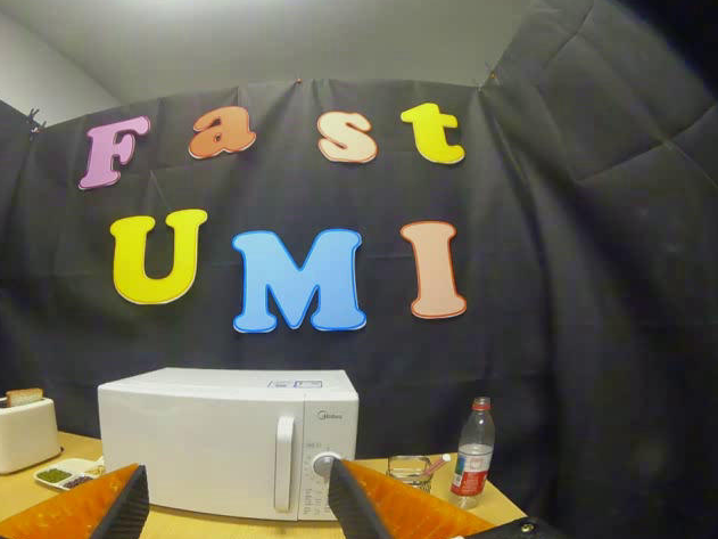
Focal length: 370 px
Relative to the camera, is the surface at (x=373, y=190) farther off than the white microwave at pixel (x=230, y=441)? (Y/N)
Y

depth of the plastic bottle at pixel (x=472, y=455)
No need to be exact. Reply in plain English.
Looking through the camera, the plastic bottle at pixel (x=472, y=455) is about 51 cm away.

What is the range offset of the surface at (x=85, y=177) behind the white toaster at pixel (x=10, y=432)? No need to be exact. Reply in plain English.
Relative to the white toaster at pixel (x=10, y=432), the surface at (x=85, y=177) is further back by 59 cm.

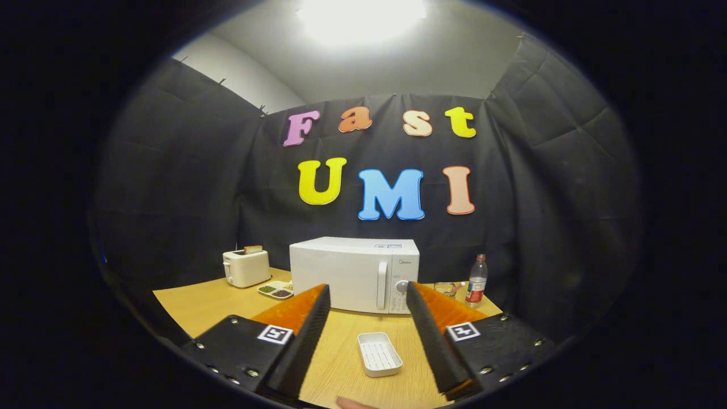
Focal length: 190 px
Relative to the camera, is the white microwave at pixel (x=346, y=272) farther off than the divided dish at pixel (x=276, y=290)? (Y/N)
N

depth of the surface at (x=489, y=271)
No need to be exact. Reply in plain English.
Looking through the camera, the surface at (x=489, y=271) is about 79 cm away.

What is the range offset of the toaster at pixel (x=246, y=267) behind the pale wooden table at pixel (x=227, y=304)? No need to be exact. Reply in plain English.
Relative to the pale wooden table at pixel (x=227, y=304), the toaster at pixel (x=246, y=267) is further back by 19 cm.

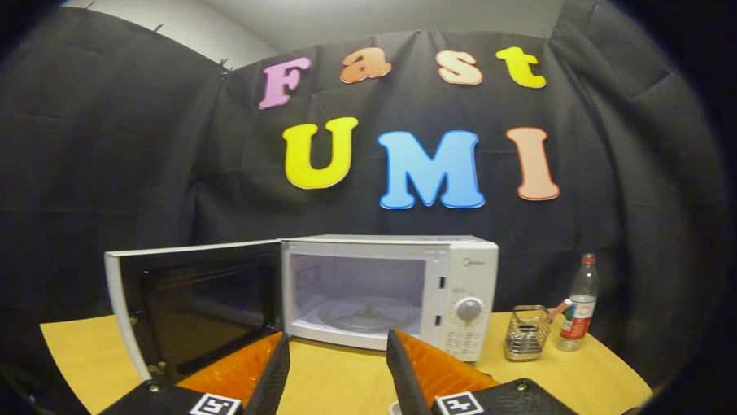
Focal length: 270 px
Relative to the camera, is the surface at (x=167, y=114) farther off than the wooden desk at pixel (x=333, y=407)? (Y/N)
Y

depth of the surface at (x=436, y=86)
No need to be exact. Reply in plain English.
Looking through the camera, the surface at (x=436, y=86) is about 92 cm away.

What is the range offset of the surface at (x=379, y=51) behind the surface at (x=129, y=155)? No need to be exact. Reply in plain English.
Relative to the surface at (x=129, y=155), the surface at (x=379, y=51) is further back by 29 cm.

